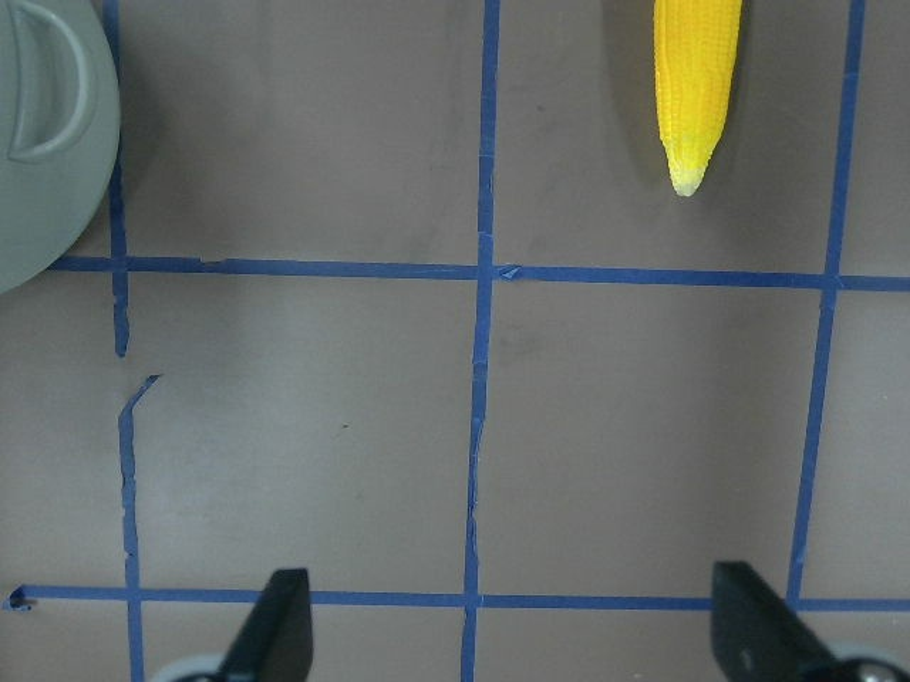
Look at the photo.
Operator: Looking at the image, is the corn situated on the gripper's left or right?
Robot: Right.
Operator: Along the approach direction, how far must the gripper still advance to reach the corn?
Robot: Approx. 245 millimeters.
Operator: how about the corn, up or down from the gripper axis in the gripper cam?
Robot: Up.
